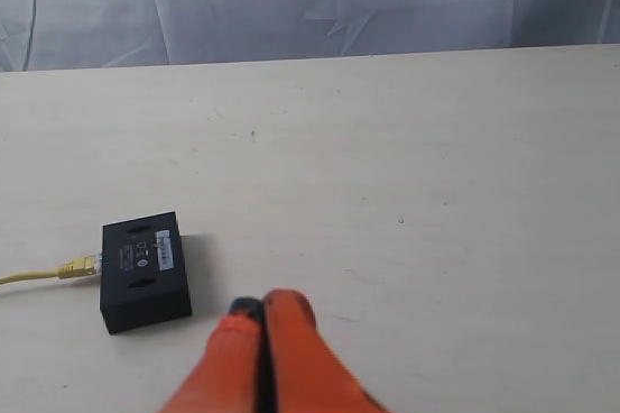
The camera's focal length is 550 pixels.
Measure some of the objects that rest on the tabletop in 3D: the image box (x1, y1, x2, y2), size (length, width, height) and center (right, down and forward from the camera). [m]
- black rectangular box: [100, 212, 192, 333], [0.081, 0.053, 0.025], [-0.111, 0.044, 0.367] m

